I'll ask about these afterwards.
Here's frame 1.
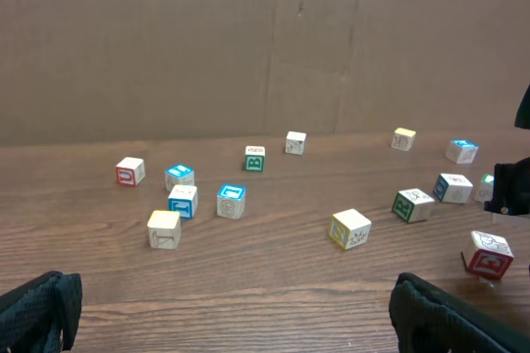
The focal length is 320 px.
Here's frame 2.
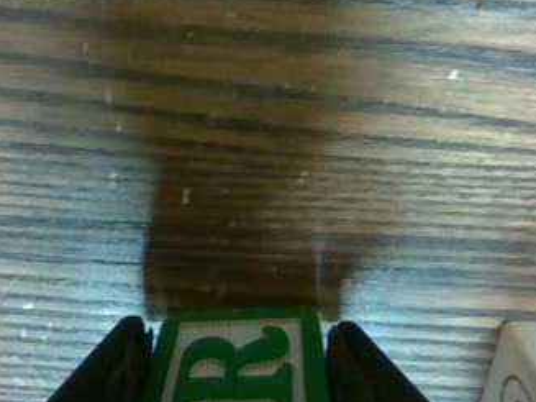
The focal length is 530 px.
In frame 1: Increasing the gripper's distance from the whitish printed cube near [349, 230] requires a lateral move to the left.
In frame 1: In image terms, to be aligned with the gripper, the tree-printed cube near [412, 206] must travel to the left.
